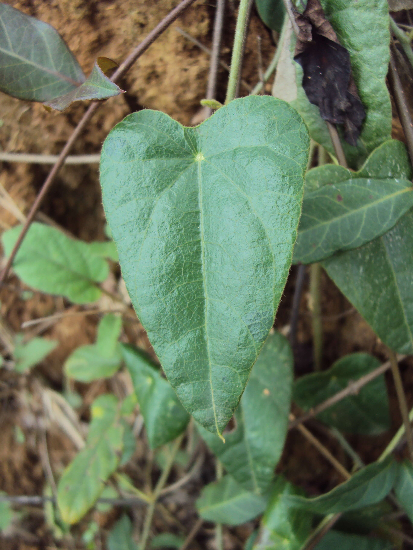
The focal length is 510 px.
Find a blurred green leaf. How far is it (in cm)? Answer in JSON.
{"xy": [259, 419], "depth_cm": 20.9}
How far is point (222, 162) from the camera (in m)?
0.150
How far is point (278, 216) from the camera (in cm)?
13.9
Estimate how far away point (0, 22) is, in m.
0.183
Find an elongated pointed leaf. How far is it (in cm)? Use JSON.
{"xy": [205, 239], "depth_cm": 14.6}
